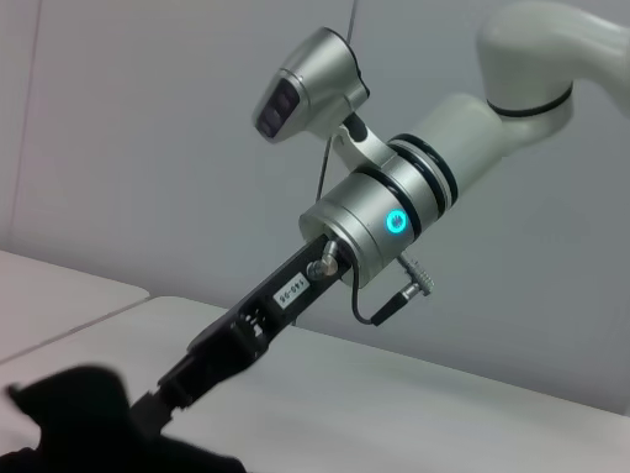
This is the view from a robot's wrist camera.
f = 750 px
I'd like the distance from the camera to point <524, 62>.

476 millimetres

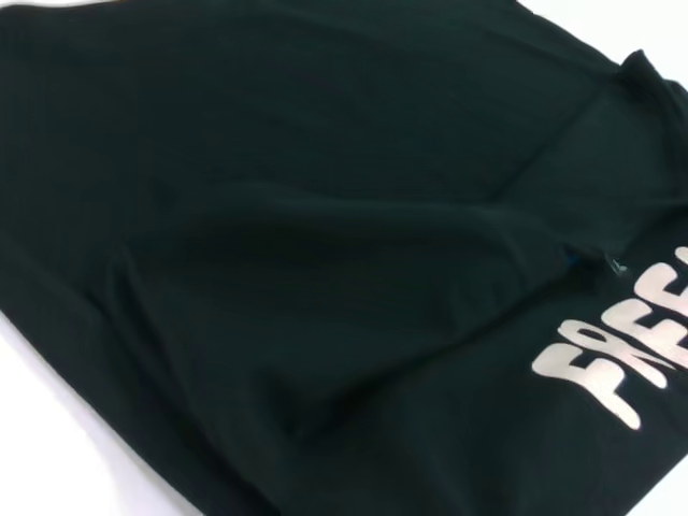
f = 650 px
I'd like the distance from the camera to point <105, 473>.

234 millimetres

